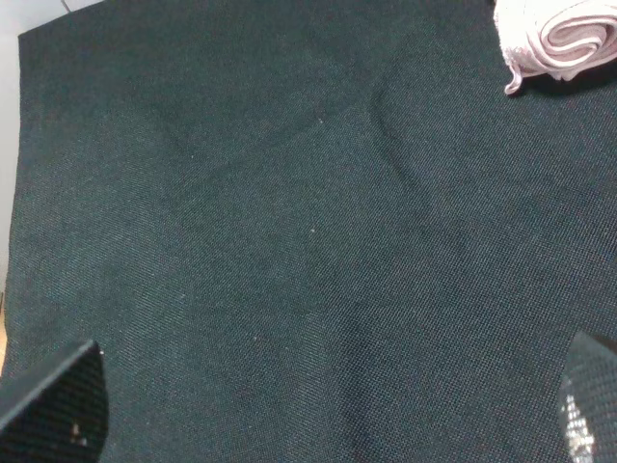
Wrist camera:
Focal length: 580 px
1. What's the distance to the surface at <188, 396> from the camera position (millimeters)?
The distance from the camera to the surface at <188, 396> is 361 millimeters.
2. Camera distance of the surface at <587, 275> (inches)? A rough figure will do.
The range from the camera to the surface at <587, 275> is 14 inches.
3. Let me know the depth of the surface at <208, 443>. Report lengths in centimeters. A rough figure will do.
From where the picture was taken, the surface at <208, 443> is about 34 centimeters away.
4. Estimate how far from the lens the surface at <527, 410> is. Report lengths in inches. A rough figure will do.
The surface at <527, 410> appears at a camera distance of 13 inches.
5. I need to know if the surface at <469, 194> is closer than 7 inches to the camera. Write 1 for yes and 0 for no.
0
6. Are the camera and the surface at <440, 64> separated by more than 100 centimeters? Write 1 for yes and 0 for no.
0
